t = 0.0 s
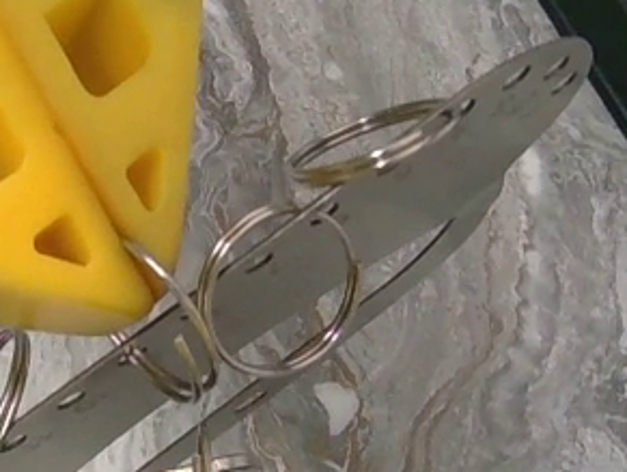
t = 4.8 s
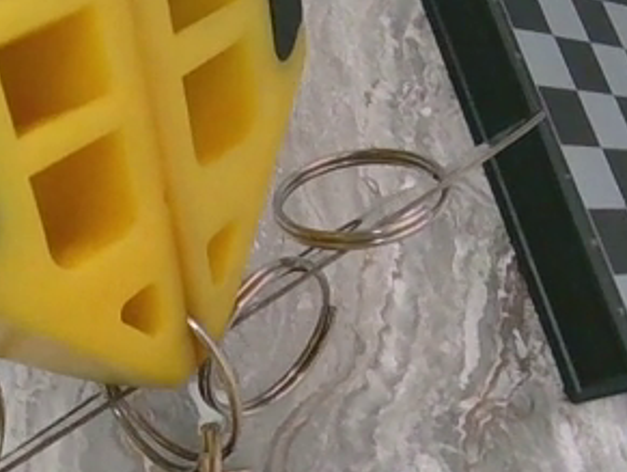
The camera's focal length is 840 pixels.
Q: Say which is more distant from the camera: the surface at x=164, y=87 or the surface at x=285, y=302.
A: the surface at x=285, y=302
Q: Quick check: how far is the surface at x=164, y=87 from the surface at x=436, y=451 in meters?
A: approx. 0.358 m
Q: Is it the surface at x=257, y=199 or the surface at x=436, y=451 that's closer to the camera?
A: the surface at x=257, y=199
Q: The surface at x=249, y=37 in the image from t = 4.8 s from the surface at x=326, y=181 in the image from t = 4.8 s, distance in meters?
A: approx. 0.350 m
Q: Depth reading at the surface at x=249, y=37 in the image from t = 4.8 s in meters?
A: approx. 0.084 m
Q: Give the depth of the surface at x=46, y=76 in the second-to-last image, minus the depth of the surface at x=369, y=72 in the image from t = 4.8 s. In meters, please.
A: -0.412 m
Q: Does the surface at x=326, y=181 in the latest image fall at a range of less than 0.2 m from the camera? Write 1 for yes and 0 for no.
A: 0
